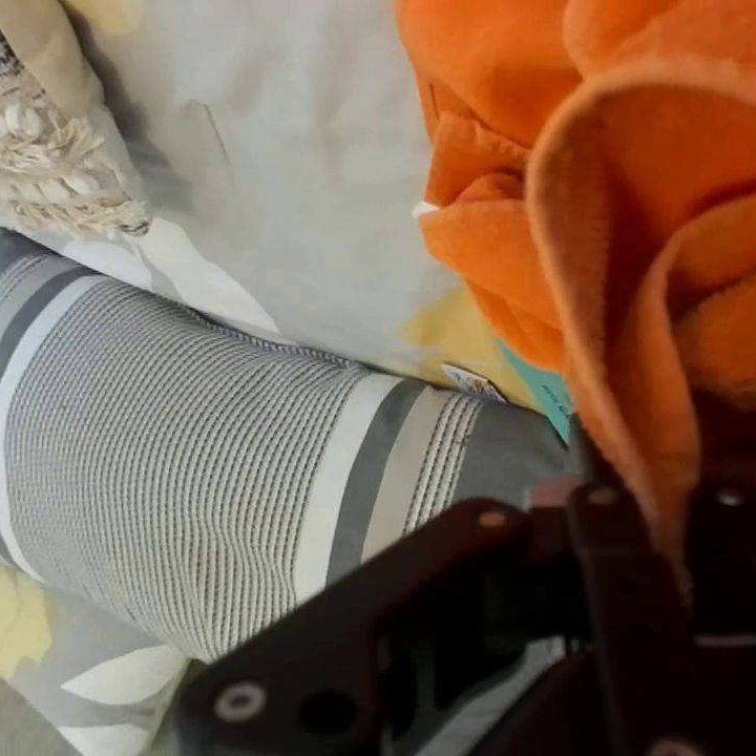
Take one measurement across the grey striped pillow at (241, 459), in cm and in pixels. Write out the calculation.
Real span ≈ 23.7 cm
Edges: (178, 646), (281, 346)
Apparent span = √((281 − 178)² + (646 − 346)²) = 317 px
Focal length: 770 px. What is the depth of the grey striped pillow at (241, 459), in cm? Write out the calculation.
Depth = focal length × real span / apparent span = 770 × 23.7 / 317 = 57.6 cm
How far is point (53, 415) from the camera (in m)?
0.624
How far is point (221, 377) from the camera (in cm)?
58.6
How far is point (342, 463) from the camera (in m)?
0.507
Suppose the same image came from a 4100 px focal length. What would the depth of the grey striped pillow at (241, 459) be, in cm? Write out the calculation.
Depth = focal length × real span / apparent span = 4100 × 23.7 / 317 = 306.5 cm
